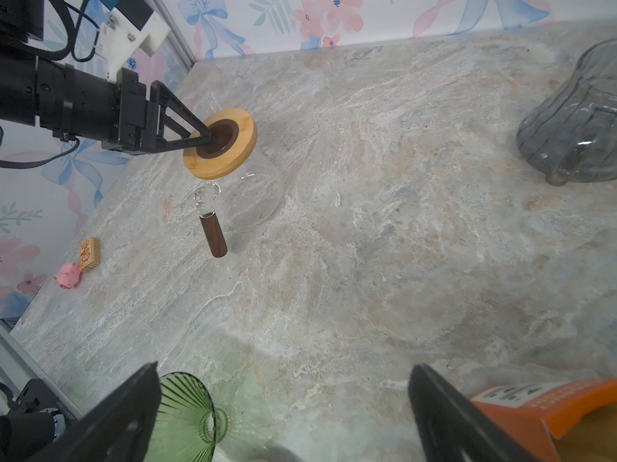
Q1. How far away from the viewer does the orange box @ column 552, row 403 sit, in inches? No need to be exact.
A1. 6 inches.

Q2. How far away from the viewer does pixel column 497, row 358 sit, in inches? No need to be exact.
A2. 10 inches.

Q3. How far away from the viewer does the carafe @ column 255, row 195 sit, in inches? No need to be exact.
A3. 17 inches.

Q4. How far away from the viewer does pixel column 97, row 178 sit, in inches? No need to be exact.
A4. 23 inches.

Q5. How far away from the viewer does pixel column 23, row 209 sit, in inches? No need to be exact.
A5. 18 inches.

